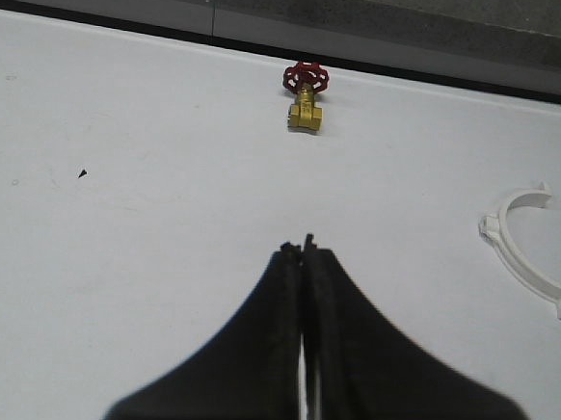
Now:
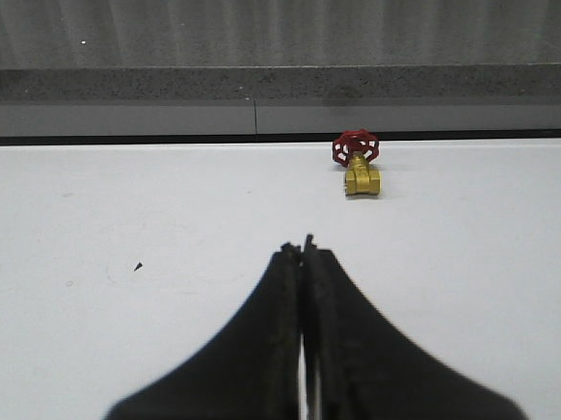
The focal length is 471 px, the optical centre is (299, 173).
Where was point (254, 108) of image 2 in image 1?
[213, 9]
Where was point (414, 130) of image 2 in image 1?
[366, 63]
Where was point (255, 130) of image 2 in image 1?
[211, 32]
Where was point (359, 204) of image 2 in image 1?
[298, 138]
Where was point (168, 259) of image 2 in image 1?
[112, 170]
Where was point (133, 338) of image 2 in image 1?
[76, 246]
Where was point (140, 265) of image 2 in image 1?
[84, 172]
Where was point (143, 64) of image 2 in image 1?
out of view
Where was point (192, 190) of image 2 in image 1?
[140, 94]
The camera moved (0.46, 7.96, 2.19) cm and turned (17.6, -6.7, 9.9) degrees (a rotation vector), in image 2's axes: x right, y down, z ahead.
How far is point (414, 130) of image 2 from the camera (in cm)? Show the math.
In image 1: (366, 63)
Lens distortion: small
With the camera's turn undone = (366, 63) rotated by (-17.6, 6.7, -9.9) degrees = (413, 194)
Parallax in y = 194 − 130 = 64 px
Pixels from centre = 194 − 173 = 21 px
Depth = (focal length × move down − pixels from centre × move ahead) / parallax = (471 × 7.96 − 21 × 2.19) / 64 = (3749.16 − 45.99) / 64 = 3703.17 / 64 = 57.9 cm
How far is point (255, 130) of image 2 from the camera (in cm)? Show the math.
In image 1: (211, 32)
Lens distortion: small
With the camera's turn undone = (211, 32) rotated by (-17.6, 6.7, -9.9) degrees = (260, 193)
Parallax in y = 193 − 130 = 63 px
Pixels from centre = 193 − 173 = 20 px
Depth = (focal length × move down − pixels from centre × move ahead) / parallax = (471 × 7.96 − 20 × 2.19) / 63 = (3749.16 − 43.8) / 63 = 3705.36 / 63 = 58.8 cm
